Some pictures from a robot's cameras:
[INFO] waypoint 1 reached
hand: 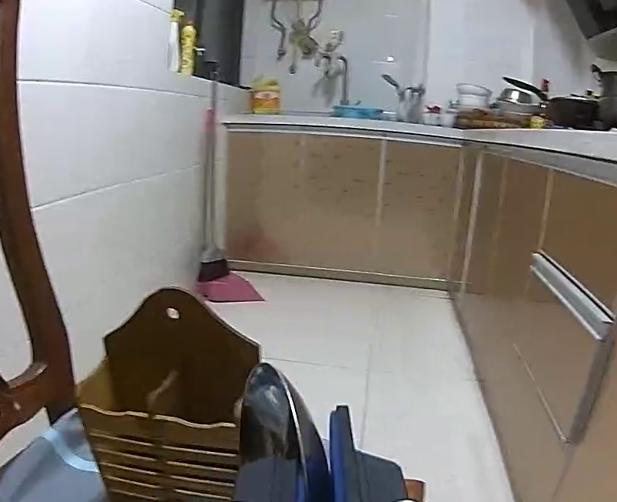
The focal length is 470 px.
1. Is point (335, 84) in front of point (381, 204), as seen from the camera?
no
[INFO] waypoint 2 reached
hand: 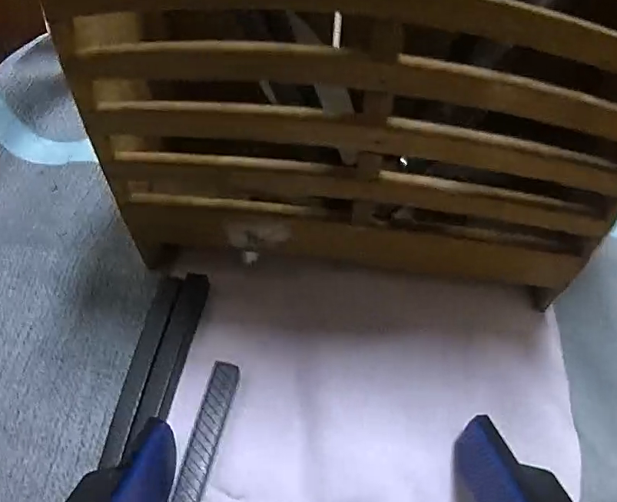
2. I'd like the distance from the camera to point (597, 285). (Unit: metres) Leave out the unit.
0.14
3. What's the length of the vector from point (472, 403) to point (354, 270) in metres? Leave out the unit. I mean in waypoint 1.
1.13
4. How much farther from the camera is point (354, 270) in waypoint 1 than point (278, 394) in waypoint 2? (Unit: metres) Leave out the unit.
2.23
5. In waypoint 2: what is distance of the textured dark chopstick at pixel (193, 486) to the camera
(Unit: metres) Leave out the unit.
0.11
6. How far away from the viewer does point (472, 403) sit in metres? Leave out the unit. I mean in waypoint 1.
1.32
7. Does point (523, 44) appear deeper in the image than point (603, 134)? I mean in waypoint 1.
yes
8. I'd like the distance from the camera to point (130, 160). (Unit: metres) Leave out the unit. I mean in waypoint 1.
1.41
